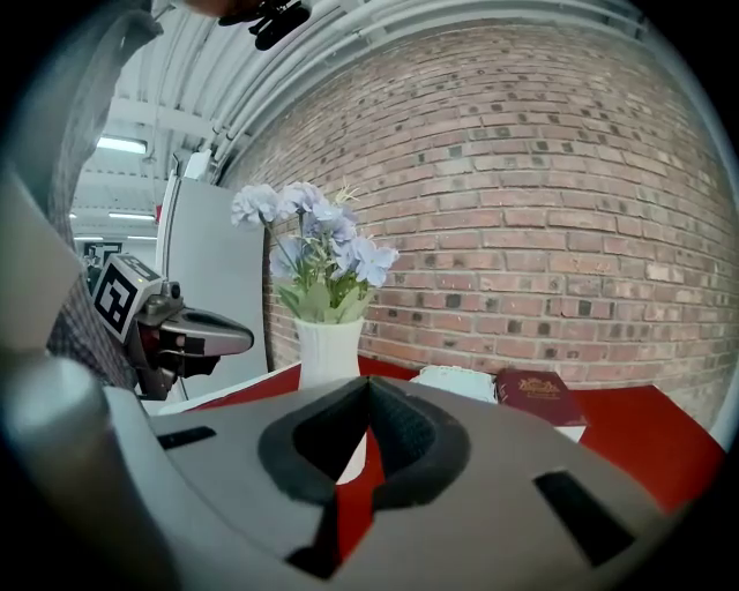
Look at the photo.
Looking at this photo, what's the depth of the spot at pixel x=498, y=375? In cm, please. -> approximately 37.8 cm
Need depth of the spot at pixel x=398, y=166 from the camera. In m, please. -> approximately 0.524 m
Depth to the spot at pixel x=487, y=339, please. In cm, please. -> approximately 41.8 cm
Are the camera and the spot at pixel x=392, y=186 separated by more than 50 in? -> no
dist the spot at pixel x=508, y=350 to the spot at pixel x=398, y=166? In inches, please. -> approximately 26.4 in
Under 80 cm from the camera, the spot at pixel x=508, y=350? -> yes
